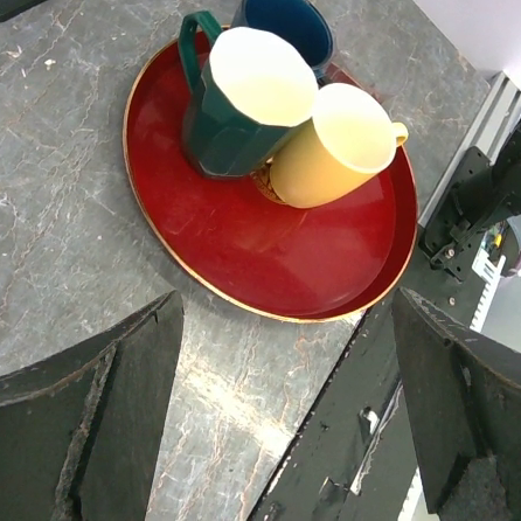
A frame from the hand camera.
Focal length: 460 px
**Question:** Is the width of the green cup at (254, 91) above 20 cm? Write 1 for yes and 0 for no.
**Answer:** 0

**Question:** Which is closer to where the photo was taken from, the red tray or the green cup at (254, 91)?
**Answer:** The green cup.

